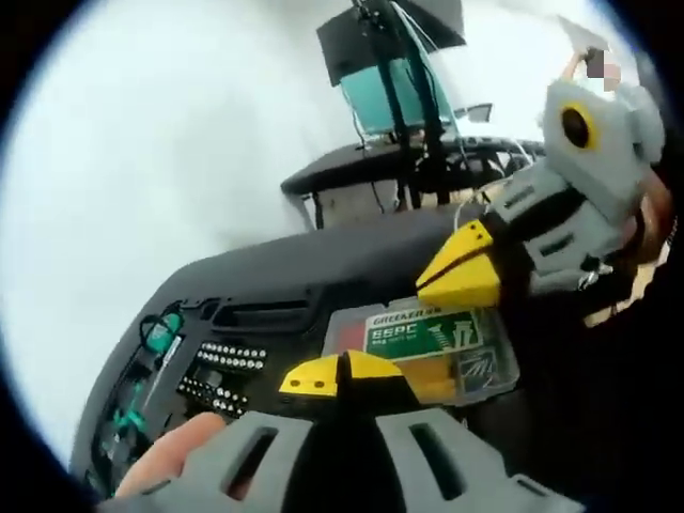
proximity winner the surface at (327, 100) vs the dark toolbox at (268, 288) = dark toolbox at (268, 288)
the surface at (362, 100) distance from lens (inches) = 27.5
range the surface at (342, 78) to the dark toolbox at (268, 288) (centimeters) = 86.4
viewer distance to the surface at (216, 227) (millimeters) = 637
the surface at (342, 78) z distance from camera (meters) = 0.683
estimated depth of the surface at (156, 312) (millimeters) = 272
